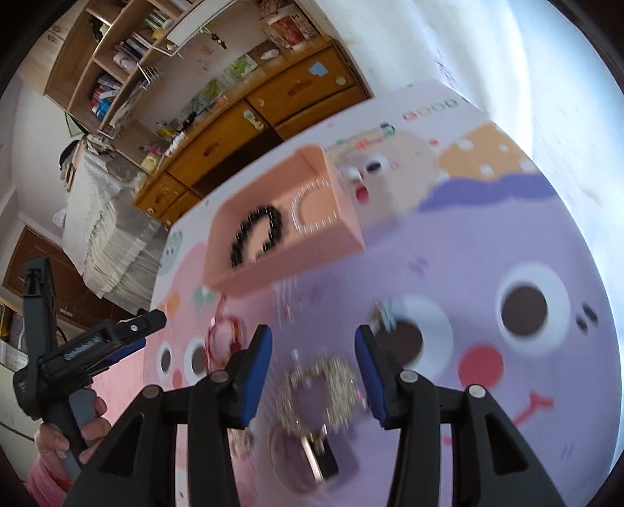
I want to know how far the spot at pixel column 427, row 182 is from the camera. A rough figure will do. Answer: about 199 millimeters
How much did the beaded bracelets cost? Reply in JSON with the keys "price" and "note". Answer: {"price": null, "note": "The photo doesn't show what the bracelets cost, so I can't tell."}
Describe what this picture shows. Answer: Black gripper jaws with blue inner pads reach over a table with a colorful cartoon-print top, where bracelets and other jewelry lie in and around a pink box, while a hand holds another black device at the left and wooden furniture stands behind.
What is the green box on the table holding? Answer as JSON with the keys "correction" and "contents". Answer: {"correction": "The box on the table is pink, not green.", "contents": ["a black beaded bracelet", "a white beaded bracelet"]}
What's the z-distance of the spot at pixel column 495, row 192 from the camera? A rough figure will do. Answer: about 157 millimeters
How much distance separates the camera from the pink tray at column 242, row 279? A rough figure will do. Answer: about 234 millimeters
